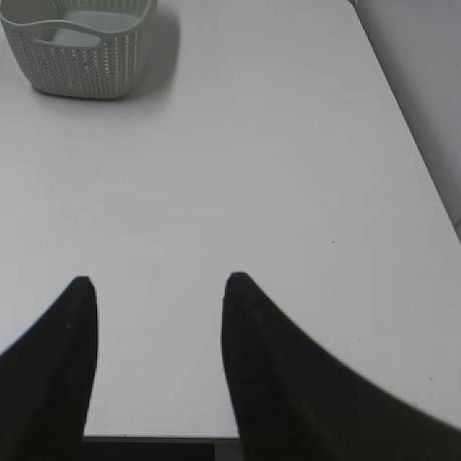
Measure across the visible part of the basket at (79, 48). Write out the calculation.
Actual size ≈ 13.5 cm
Opposite edges: (12, 49), (148, 49)
Apparent size = 148 − 12 = 136 px
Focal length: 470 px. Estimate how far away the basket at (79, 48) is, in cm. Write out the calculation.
Depth = focal length × actual size ÷ apparent size = 470 × 13.5 ÷ 136 = 46.7 cm
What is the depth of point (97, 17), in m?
0.61
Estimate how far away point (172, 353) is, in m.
0.34
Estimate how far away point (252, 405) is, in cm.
9.4
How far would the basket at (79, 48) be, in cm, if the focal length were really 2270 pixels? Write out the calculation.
Depth = focal length × actual size ÷ apparent size = 2270 × 13.5 ÷ 136 = 225.3 cm
